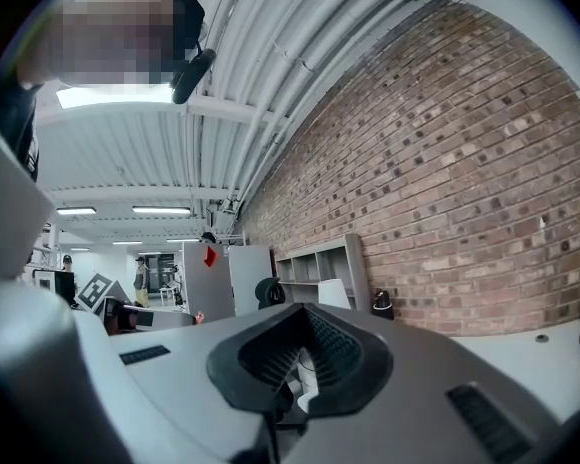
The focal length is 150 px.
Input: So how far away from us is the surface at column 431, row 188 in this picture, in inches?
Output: Estimated at 18.9in.
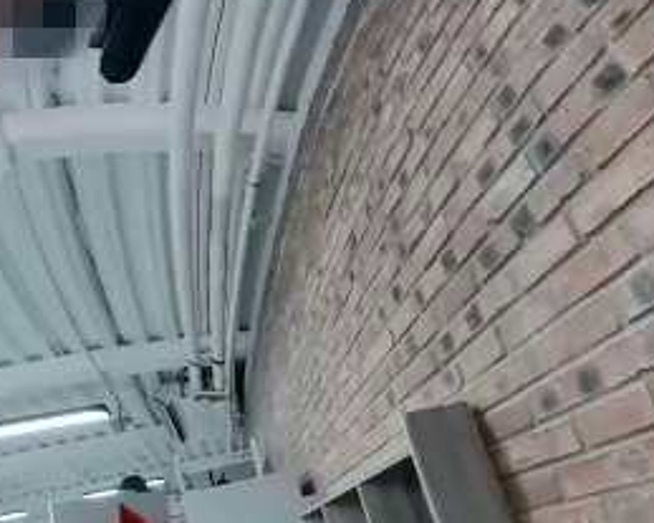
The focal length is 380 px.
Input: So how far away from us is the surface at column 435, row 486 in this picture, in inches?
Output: Estimated at 17.6in.
